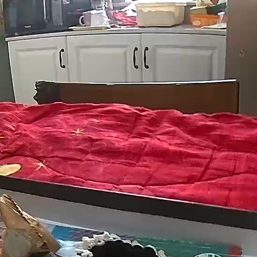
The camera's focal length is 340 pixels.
The point at (244, 81) has a depth from the camera of one hundred twenty-eight centimetres.
Of the two, the point at (145, 27) and the point at (127, 110), the farther is the point at (145, 27).
The camera sees the point at (139, 68) at a depth of one hundred eighty-one centimetres.
Between the point at (177, 102) and the point at (229, 140), the one more in the foreground is the point at (229, 140).
The range from the camera to the point at (202, 242) is twenty-five centimetres.
